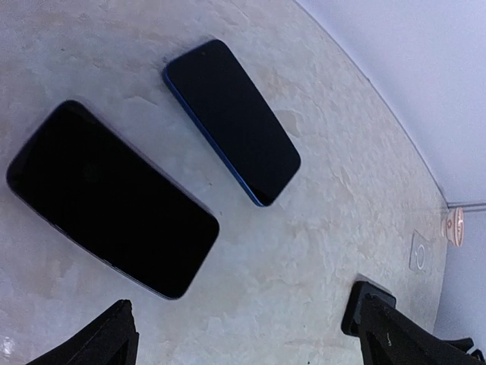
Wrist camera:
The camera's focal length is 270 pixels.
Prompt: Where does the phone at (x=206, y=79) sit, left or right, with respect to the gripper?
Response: left

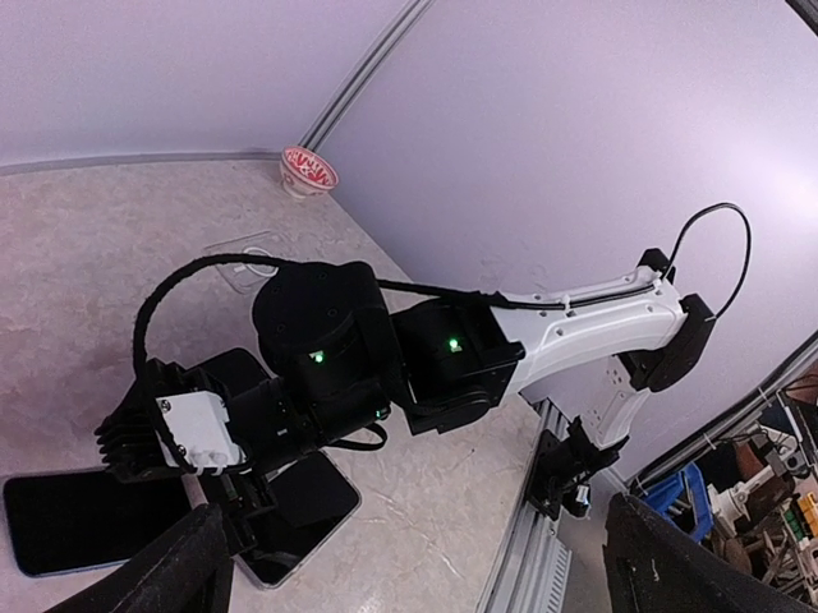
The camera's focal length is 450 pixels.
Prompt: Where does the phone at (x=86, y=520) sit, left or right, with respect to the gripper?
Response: left

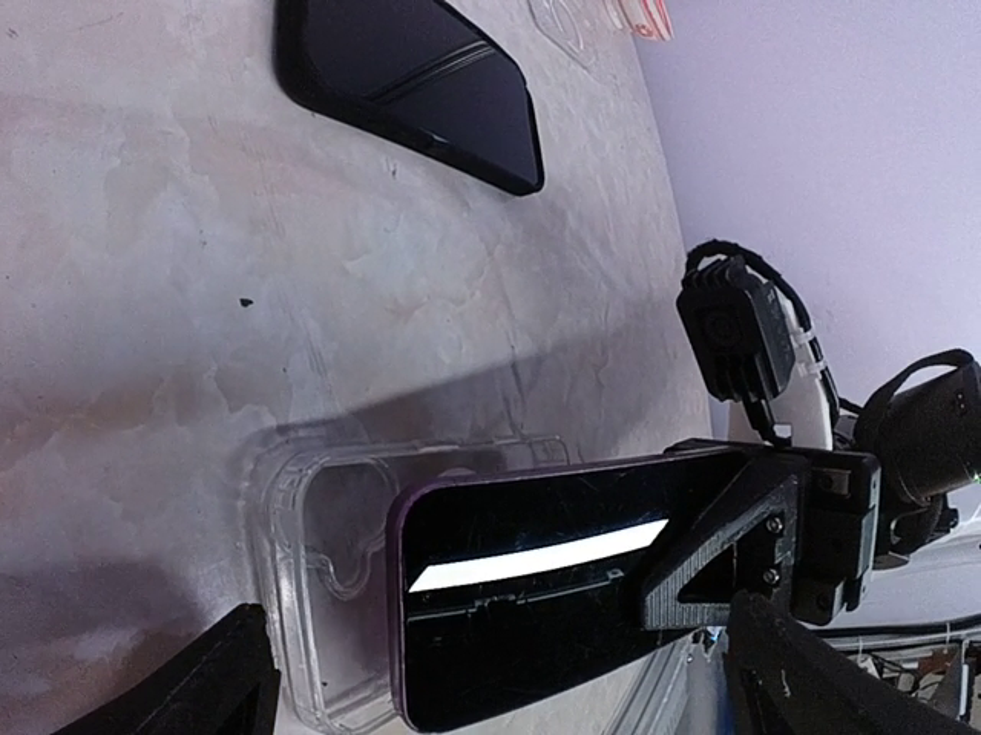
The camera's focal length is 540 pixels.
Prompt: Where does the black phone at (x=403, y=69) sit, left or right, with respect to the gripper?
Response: left

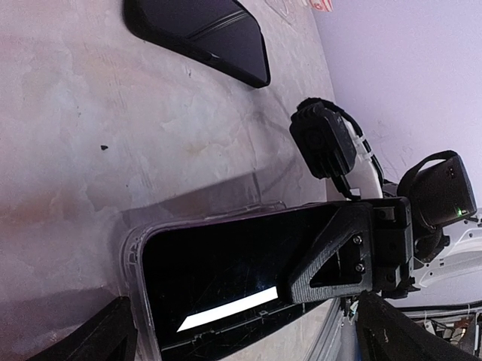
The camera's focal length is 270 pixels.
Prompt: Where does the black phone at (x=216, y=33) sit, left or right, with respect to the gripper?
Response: left

